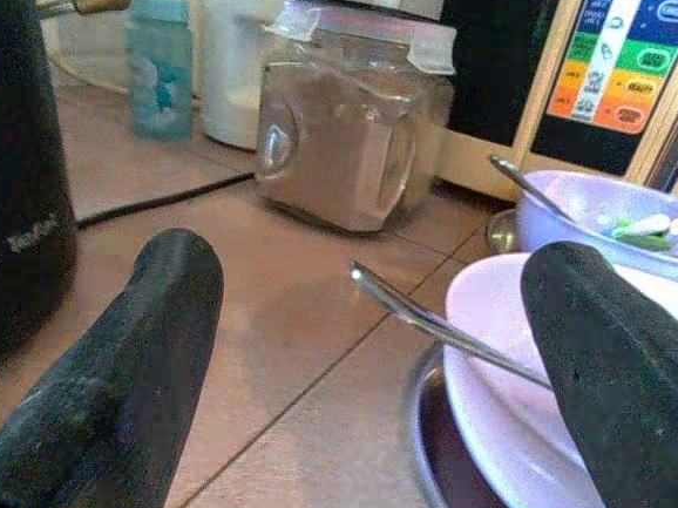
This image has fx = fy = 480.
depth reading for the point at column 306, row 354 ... 0.226 m
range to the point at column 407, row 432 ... 0.193 m
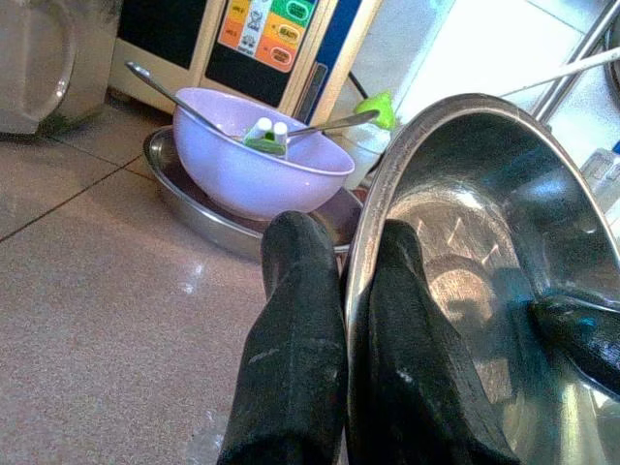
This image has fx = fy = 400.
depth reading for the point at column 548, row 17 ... 0.466 m
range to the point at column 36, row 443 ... 0.123 m
